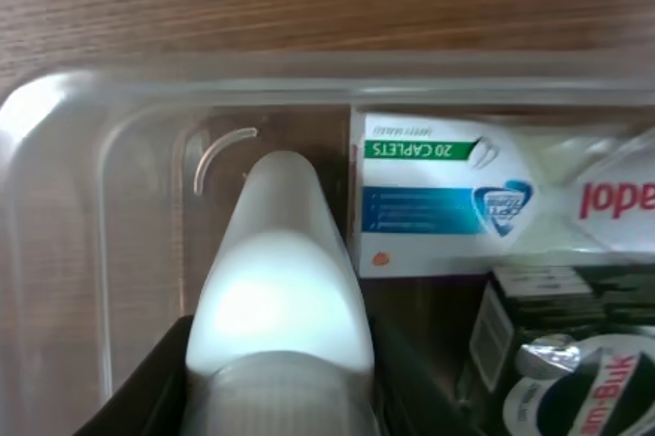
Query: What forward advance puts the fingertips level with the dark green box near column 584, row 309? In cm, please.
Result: 3.5 centimetres
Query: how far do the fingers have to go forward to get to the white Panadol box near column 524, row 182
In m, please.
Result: 0.059 metres
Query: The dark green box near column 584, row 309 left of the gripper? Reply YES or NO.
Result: NO
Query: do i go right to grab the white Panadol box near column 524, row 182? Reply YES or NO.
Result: YES
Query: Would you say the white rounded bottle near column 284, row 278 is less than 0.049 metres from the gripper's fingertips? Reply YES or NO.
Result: YES
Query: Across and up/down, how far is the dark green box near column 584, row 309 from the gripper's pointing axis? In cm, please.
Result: 8.6 centimetres to the right; 2.4 centimetres down
